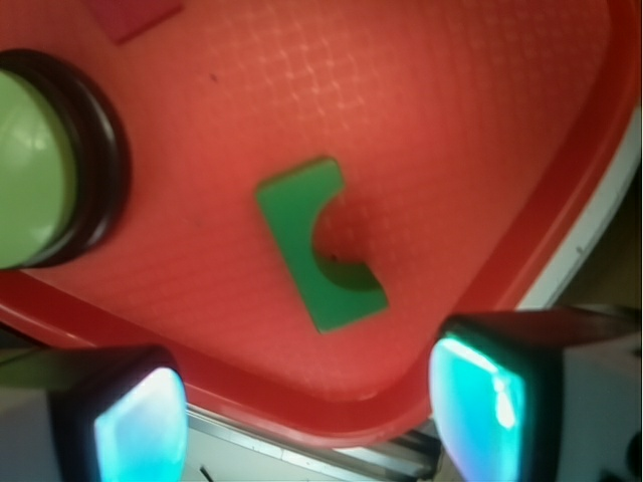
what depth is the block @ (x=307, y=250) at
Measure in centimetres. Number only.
11.6
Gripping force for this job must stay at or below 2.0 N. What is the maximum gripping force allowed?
2.0 N
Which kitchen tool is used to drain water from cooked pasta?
A colander
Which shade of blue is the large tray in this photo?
Red
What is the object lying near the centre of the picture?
A green block with a curved notch
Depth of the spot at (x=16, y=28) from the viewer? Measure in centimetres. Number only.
11.3
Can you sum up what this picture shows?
A gripper's two fingers, glowing cyan, reach over a red tray holding a notched green block, part of a red piece and a round light green object with a dark rim.
